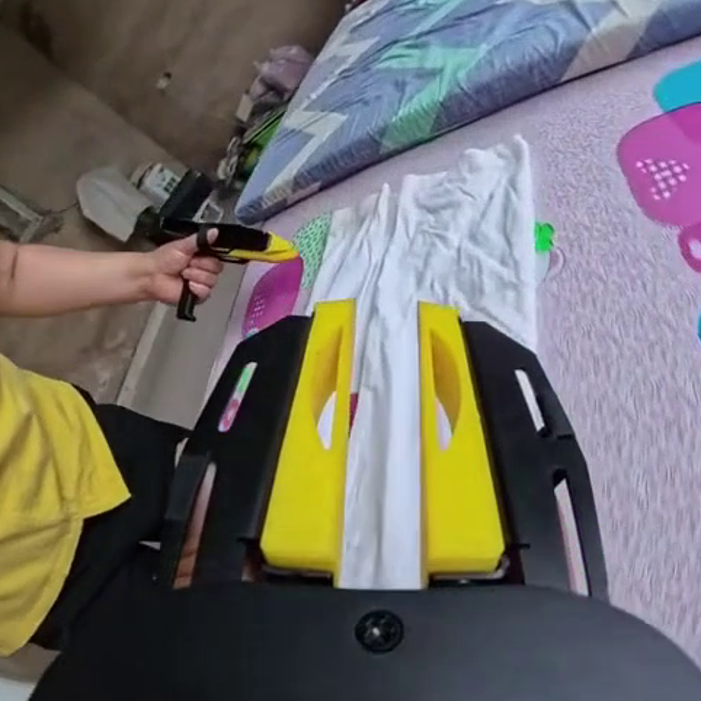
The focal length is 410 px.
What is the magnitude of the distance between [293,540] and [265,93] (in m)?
3.07

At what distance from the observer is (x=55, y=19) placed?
2.08 m

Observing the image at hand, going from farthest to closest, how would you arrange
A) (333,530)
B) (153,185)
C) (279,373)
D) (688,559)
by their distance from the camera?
(153,185) > (688,559) > (279,373) > (333,530)

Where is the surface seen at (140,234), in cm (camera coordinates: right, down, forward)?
(-153.9, -80.9, 269.5)

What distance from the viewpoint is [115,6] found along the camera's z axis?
81.22 inches

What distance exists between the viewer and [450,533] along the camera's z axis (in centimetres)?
6.5

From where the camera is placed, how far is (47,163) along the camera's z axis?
2.45 metres

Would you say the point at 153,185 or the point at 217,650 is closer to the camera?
the point at 217,650

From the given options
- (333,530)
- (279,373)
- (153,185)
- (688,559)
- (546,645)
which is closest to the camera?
(546,645)

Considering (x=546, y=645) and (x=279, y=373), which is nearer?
(x=546, y=645)

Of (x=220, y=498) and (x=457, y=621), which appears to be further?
(x=220, y=498)

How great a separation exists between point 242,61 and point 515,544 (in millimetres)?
3299

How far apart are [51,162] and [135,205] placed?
868mm

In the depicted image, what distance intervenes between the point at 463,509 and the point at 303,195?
634mm

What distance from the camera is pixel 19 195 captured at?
2349 millimetres

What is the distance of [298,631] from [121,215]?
3150 mm

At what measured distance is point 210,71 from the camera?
2.55 metres

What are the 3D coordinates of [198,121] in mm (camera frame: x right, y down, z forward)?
(-1307, -1884, 2982)

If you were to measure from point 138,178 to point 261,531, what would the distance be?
3.49m

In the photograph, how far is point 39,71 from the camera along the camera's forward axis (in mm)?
2407

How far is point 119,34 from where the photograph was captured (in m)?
2.28

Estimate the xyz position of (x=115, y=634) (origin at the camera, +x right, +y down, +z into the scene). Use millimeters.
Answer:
(-34, 41, 46)

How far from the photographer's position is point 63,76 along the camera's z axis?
2.56 meters
